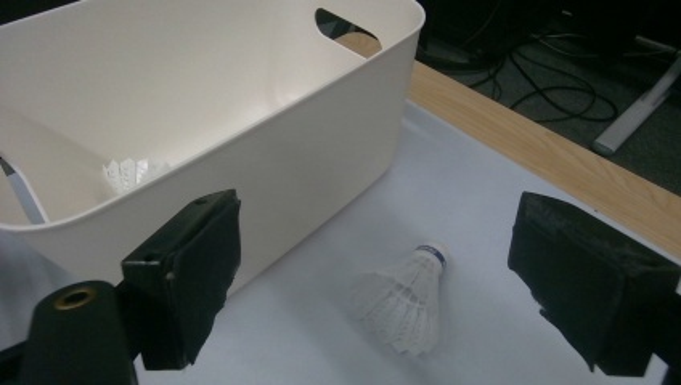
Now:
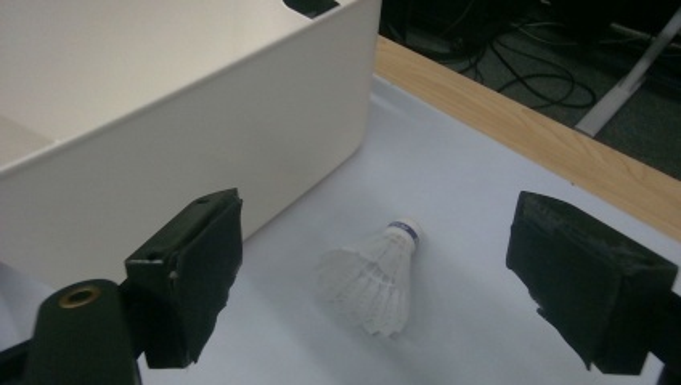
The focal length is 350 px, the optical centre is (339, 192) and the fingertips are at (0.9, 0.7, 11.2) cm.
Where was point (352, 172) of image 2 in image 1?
[380, 195]
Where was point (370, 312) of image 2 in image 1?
[398, 331]
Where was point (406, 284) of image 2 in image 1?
[435, 306]
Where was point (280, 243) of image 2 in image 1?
[311, 263]
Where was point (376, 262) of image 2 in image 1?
[409, 287]
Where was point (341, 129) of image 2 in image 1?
[373, 156]
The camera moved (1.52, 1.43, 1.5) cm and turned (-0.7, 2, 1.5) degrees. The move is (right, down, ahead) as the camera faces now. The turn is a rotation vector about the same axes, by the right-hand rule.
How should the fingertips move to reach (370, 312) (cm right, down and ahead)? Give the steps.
Same point in image 1: (398, 331)
Lens distortion: small
Without the rotation = (398, 331) rotated by (0.7, -2, -1.5) degrees = (389, 324)
Shift in x = 389 - 370 = 19 px
Pixels from centre = 389 - 339 = 50 px
Depth = (focal length · move right - pixels from centre · move ahead) / shift = (350 · 1.52 - 50 · 1.5) / 19 = (532 - 75) / 19 = 457 / 19 = 24.1 cm
Right of the camera = (x - centre x) · depth / focal length = (370 - 339) · 24.1 / 350 = 2.1 cm
Down from the camera = (y - centre y) · depth / focal length = (312 - 192) · 24.1 / 350 = 8.3 cm
From the fingertips = (right, down, depth) - fingertips = (2.1, 8.3, 24.1) - (0.9, 0.7, 11.2) = (1.2, 7.6, 12.9) cm
If I closed now, would that point be between the fingertips? no
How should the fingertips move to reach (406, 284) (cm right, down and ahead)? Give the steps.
Same point in image 1: (435, 306)
Lens distortion: small
Without the rotation = (435, 306) rotated by (0.7, -2, -1.5) degrees = (424, 298)
Shift in x = 424 - 406 = 18 px
Pixels from centre = 424 - 339 = 85 px
Depth = (focal length · move right - pixels from centre · move ahead) / shift = (350 · 1.52 - 85 · 1.5) / 18 = (532 - 127.5) / 18 = 404.5 / 18 = 22.5 cm
Right of the camera = (x - centre x) · depth / focal length = (406 - 339) · 22.5 / 350 = 4.3 cm
Down from the camera = (y - centre y) · depth / focal length = (284 - 192) · 22.5 / 350 = 5.9 cm
From the fingertips = (right, down, depth) - fingertips = (4.3, 5.9, 22.5) - (0.9, 0.7, 11.2) = (3.4, 5.2, 11.3) cm
If I closed now, would that point be between the fingertips? no
